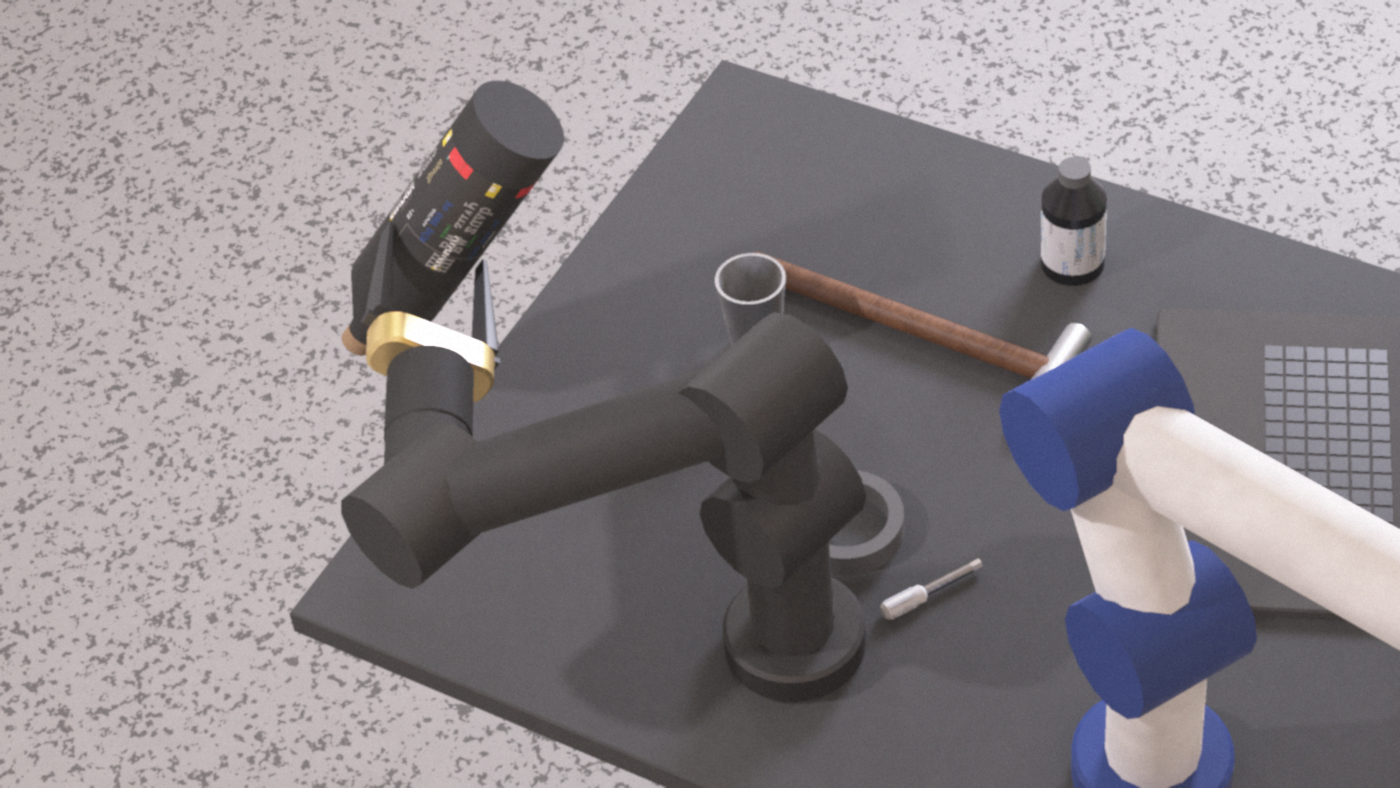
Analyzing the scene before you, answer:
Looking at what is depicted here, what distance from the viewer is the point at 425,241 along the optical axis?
2610 mm

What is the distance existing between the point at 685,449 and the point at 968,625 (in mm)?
385

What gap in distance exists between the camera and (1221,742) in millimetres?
2488

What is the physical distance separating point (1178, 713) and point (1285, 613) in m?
0.259

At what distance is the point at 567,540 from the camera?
107.49 inches

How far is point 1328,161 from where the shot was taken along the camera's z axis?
3.971 meters

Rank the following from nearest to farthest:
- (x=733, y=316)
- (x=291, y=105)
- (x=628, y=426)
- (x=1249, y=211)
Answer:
(x=628, y=426)
(x=733, y=316)
(x=1249, y=211)
(x=291, y=105)

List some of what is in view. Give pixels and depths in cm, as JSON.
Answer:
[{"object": "cup", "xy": [749, 291], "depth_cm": 284.9}]

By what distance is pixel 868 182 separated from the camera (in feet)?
9.873

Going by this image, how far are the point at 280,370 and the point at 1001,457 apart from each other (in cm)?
137.7

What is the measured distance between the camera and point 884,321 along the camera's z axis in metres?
2.862

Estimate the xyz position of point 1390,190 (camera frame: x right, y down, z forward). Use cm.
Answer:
(90.0, -26.5, 392.7)

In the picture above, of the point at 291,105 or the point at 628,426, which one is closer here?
the point at 628,426

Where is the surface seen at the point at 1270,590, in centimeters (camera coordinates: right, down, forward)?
(49.6, 17.1, 261.7)

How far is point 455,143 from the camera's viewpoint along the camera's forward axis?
8.399 feet

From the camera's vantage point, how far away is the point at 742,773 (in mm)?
2546

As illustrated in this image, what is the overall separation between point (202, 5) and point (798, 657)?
210.6 cm

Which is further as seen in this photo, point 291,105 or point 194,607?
point 291,105
